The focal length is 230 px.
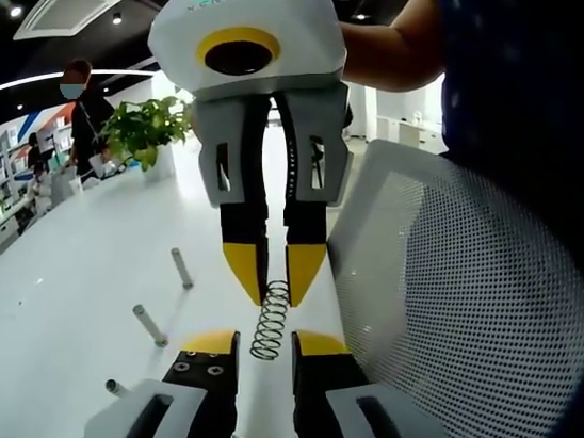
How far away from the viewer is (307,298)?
9.84 inches

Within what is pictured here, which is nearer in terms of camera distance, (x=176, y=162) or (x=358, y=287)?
(x=358, y=287)

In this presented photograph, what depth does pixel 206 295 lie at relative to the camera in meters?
0.252

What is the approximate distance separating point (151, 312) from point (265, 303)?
0.183 metres

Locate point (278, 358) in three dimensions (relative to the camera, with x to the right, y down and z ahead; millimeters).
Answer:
(-10, 130, 182)

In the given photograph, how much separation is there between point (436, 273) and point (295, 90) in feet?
0.575

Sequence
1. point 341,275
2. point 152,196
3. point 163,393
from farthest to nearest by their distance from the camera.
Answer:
point 152,196 > point 341,275 > point 163,393

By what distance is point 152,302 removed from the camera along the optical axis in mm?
235

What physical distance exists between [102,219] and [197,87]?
24.67 inches

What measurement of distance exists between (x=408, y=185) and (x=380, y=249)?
0.078 meters

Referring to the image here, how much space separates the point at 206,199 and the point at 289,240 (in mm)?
450

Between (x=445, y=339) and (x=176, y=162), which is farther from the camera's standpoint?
(x=176, y=162)

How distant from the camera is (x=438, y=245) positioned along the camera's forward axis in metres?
0.170

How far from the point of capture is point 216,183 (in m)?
0.118

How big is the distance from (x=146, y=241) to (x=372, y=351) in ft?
1.343

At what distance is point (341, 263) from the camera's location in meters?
0.295

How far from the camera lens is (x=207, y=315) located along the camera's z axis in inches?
8.81

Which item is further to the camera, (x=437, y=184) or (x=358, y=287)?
(x=358, y=287)

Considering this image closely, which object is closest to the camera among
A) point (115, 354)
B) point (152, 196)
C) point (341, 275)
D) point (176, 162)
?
point (115, 354)

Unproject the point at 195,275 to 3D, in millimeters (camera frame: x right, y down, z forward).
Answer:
(-133, 78, 285)

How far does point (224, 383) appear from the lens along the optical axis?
57 millimetres

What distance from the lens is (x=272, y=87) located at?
0.097 m

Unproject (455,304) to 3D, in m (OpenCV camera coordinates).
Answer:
(0.128, 0.063, 0.130)
